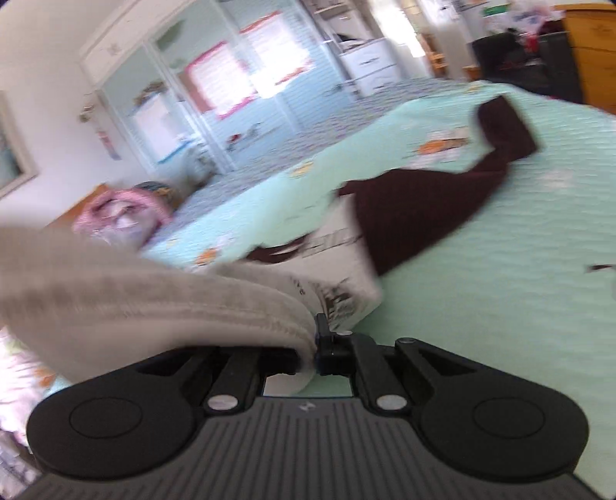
Input: Which of the mint green quilt at [520, 308] or the wardrobe doors at [216, 100] is the shorter distance from the camera?
Output: The mint green quilt
Input: closest to cam between pixel [339, 5] and pixel [474, 244]?
Output: Pixel [474, 244]
Input: Please compute the straight-line distance between the wardrobe doors at [216, 100] and the mint green quilt at [520, 308].
Output: ~251 centimeters
Input: What's the range from the camera to pixel [145, 47]?
Output: ~173 centimeters
Input: What's the length of the vector from pixel [287, 218] to pixel [474, 244]?
Output: ~38 centimeters
Input: how much further back is pixel [287, 218] compared to pixel [533, 336]
Output: ~41 centimeters
